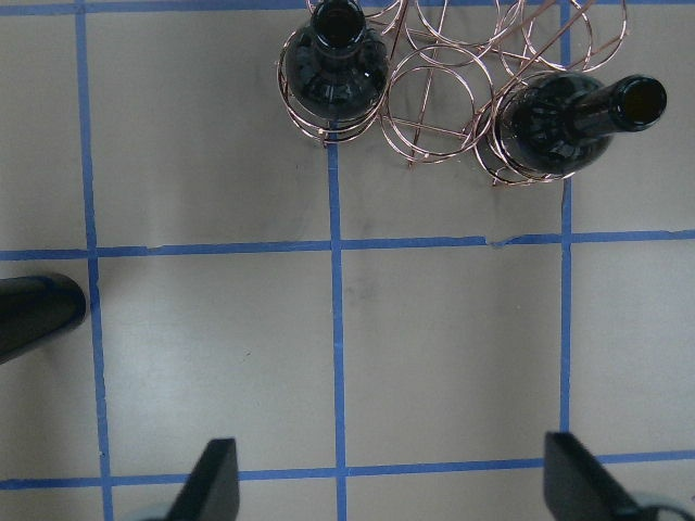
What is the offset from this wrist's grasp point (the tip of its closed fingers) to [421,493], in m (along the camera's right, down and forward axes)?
(0.061, 0.190, 0.372)

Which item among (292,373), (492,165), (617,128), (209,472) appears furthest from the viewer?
(292,373)

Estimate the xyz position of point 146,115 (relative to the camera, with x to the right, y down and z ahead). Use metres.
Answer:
(-0.204, -0.139, 0.492)

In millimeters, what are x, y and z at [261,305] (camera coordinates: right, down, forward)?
(-94, 49, 510)

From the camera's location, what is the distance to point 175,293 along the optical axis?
0.51m

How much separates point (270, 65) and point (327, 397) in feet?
1.11

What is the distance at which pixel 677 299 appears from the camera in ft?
1.72

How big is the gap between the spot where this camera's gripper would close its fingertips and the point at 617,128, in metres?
0.21

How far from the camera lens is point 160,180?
0.50m

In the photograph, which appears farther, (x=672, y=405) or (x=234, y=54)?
(x=672, y=405)

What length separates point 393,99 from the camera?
19.62 inches

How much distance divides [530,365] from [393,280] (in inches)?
6.69

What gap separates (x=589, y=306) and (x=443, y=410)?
0.19 meters

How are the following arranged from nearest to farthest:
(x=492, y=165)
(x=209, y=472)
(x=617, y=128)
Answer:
1. (x=209, y=472)
2. (x=617, y=128)
3. (x=492, y=165)

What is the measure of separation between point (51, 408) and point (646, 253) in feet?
2.08

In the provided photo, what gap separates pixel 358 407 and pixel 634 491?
315 mm

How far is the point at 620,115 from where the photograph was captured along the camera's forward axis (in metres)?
0.26

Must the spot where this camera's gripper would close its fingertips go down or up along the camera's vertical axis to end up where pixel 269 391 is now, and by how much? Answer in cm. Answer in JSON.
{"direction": "down", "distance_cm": 7.8}

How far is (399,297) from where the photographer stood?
51.4 centimetres

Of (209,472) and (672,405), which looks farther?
(672,405)

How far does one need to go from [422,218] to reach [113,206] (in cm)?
30.9

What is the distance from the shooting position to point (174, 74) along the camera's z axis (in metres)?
0.49

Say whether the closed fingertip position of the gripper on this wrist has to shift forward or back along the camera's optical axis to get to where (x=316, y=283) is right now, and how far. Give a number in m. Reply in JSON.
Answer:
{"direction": "forward", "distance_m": 0.350}

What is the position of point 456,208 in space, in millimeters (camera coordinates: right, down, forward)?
(104, -49, 509)

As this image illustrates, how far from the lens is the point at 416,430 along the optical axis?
1.725ft

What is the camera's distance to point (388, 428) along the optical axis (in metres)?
0.52
